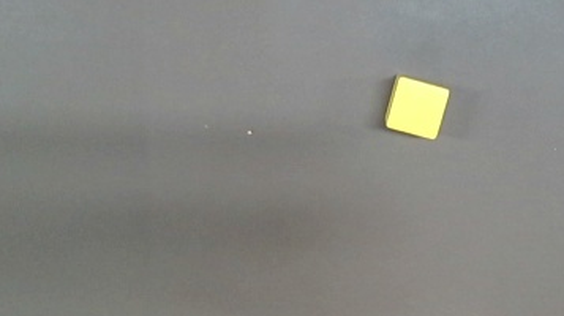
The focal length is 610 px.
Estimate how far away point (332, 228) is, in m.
0.635
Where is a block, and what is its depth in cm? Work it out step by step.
Pixel: (416, 106)
Edges: (387, 99), (444, 116)
Span in pixels = √((444 - 387)² + (116 - 99)²) = 59 px
Real span ≈ 5.8 cm
Depth = focal length · real span / span in pixels = 610 · 5.8 / 59 = 60.0 cm
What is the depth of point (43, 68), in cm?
61.4
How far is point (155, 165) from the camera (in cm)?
62.7
